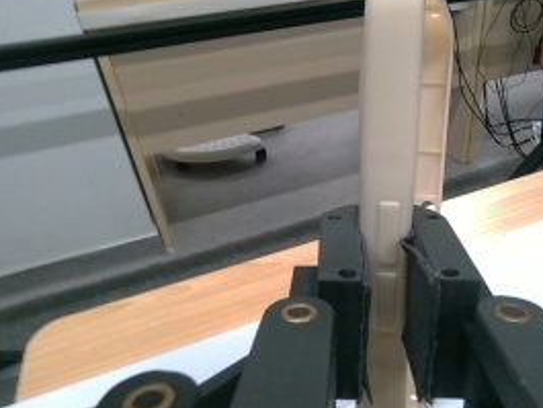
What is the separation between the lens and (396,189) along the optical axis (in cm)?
9.0

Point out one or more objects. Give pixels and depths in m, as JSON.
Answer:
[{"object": "case", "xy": [396, 126], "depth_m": 0.086}]

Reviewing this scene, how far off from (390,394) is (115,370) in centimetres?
29.2

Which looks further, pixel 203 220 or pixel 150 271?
pixel 203 220

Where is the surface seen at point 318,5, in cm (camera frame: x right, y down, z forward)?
(10.3, -42.7, 96.0)

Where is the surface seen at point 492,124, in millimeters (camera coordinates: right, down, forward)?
(867, -316, 1648)

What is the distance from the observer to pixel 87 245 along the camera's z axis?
4.640ft

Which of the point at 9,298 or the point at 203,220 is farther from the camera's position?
the point at 203,220

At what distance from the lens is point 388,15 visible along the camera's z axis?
0.082 m

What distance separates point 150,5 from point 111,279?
792mm

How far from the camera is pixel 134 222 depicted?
1.419 metres

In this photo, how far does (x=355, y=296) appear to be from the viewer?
0.255 feet

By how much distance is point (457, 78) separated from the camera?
1.491 meters

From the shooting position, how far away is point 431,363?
0.077 m

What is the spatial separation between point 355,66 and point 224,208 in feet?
2.242

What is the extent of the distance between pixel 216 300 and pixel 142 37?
0.687 meters

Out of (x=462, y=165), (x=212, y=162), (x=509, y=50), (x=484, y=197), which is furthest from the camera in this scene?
(x=212, y=162)

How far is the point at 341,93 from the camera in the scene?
1.428 metres
